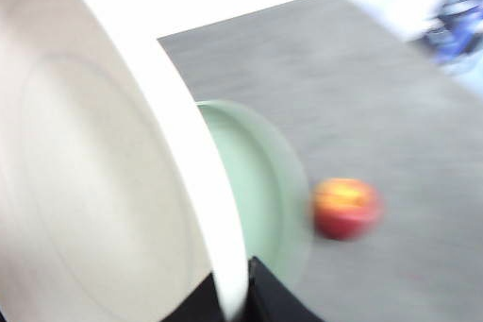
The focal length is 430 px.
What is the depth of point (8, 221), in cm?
21.0
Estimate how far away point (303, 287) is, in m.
0.493
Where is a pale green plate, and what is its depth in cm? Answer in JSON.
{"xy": [265, 172], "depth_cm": 36.9}
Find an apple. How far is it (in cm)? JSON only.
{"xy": [347, 205], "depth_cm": 49.9}
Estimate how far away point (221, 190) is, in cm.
9.5
